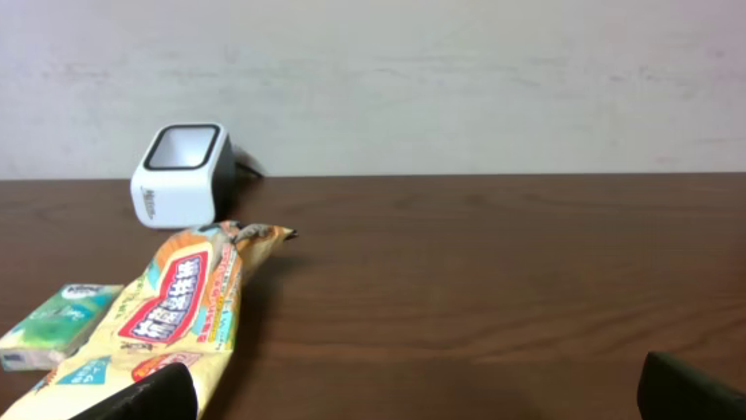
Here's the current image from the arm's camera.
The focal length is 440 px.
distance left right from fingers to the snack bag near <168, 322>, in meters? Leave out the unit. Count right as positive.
-0.170
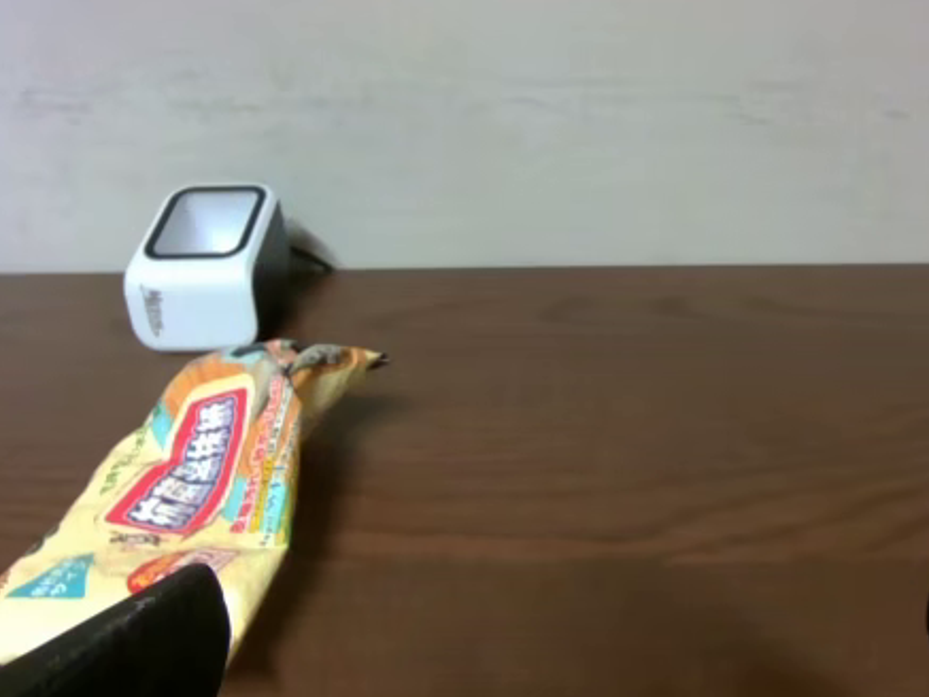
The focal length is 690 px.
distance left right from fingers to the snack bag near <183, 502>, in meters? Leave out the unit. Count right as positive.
-0.170
